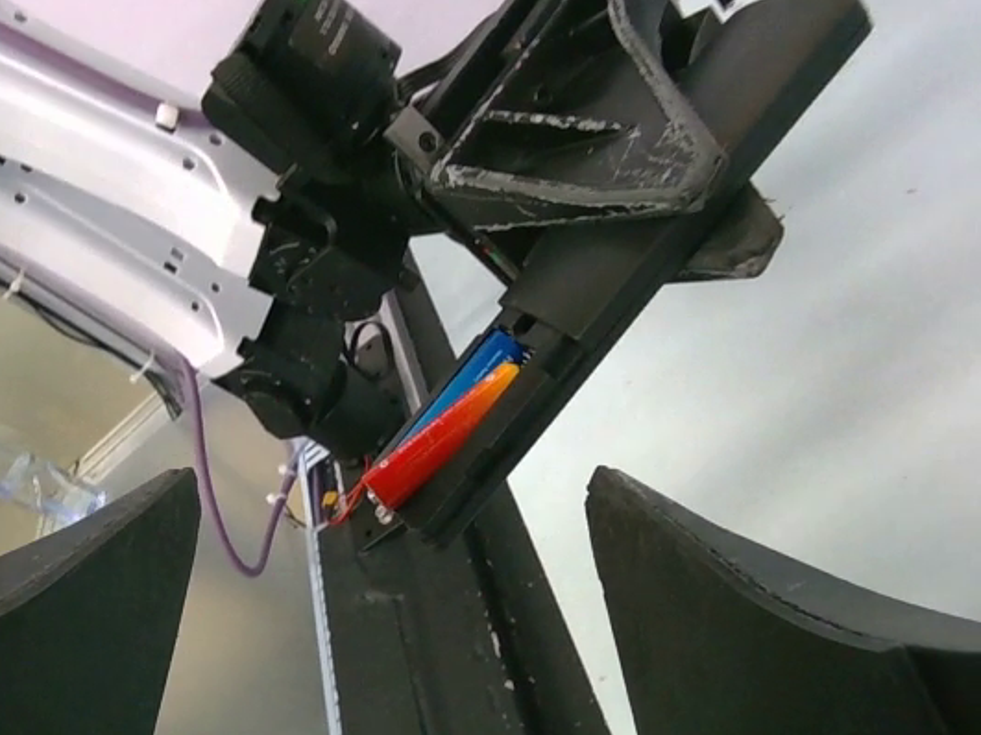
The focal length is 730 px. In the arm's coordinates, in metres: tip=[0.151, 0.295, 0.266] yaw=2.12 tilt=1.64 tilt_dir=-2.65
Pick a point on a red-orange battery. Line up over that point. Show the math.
Red-orange battery: pixel (403, 469)
Going straight down, the gripper lands at: (429, 510)
Gap right in the image ≈ -0.002 m
Gap up in the image ≈ 0.008 m
Image right, in the arm's axes = (cos(yaw), sin(yaw)) = (cos(2.12), sin(2.12)) = (-0.522, 0.853)
Image up, in the arm's axes = (-sin(yaw), cos(yaw)) = (-0.853, -0.522)
Move = gap right · image right + gap up · image up = -0.002 · (-0.522, 0.853) + 0.008 · (-0.853, -0.522) = (-0.006, -0.006) m
Goal = tip + move = (0.151, 0.295) + (-0.006, -0.006) = (0.145, 0.289) m
Length of the move = √((-0.006)² + (-0.006)²) = 0.008 m
Lined up before the move (within 0.02 m)? 0.008 < 0.02, so yes
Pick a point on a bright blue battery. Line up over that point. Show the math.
Bright blue battery: pixel (497, 348)
Going straight down, the gripper lands at: (429, 510)
Gap right in the image ≈ 0.022 m
Gap up in the image ≈ 0.034 m
Image right, in the arm's axes = (cos(yaw), sin(yaw)) = (cos(2.12), sin(2.12)) = (-0.522, 0.853)
Image up, in the arm's axes = (-sin(yaw), cos(yaw)) = (-0.853, -0.522)
Move = gap right · image right + gap up · image up = 0.022 · (-0.522, 0.853) + 0.034 · (-0.853, -0.522) = (-0.040, 0.001) m
Goal = tip + move = (0.151, 0.295) + (-0.040, 0.001) = (0.111, 0.296) m
Length of the move = √((-0.040)² + 0.001²) = 0.040 m
Lined up before the move (within 0.02 m)? 0.040 ≥ 0.02, so no
